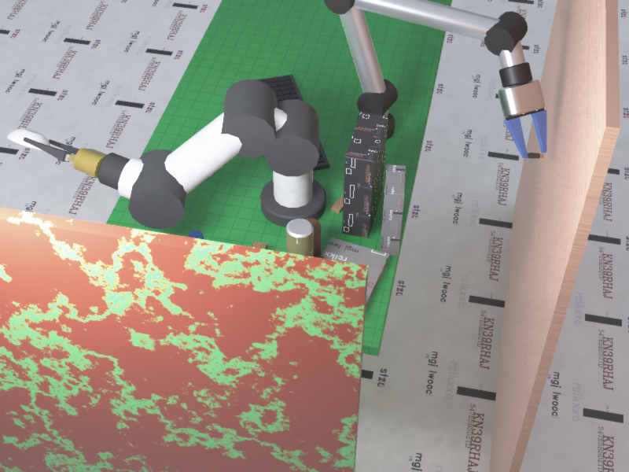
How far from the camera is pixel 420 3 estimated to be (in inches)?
81.28

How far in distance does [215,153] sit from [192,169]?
0.057 m

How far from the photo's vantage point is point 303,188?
6.691 ft

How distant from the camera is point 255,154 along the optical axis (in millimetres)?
1941

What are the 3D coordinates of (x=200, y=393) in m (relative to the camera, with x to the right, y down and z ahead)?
(-0.168, 0.234, 1.436)

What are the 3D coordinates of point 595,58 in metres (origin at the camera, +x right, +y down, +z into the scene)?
(0.473, -0.298, 1.629)

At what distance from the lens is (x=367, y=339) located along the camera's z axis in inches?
73.33

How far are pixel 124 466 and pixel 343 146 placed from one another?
95.2cm

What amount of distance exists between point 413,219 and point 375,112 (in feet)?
3.706

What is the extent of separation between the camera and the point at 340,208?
2.104 meters

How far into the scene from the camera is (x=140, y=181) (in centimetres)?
187.8

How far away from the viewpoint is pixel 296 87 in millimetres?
2405

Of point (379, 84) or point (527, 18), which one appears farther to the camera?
point (527, 18)

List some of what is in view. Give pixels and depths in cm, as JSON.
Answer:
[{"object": "bowl", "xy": [29, 134], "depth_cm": 196.6}]

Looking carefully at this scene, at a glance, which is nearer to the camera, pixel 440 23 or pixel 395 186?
pixel 395 186

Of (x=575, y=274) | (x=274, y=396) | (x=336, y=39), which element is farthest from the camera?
(x=336, y=39)

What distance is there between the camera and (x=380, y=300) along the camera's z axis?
1932 millimetres

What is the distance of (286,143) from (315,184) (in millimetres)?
221
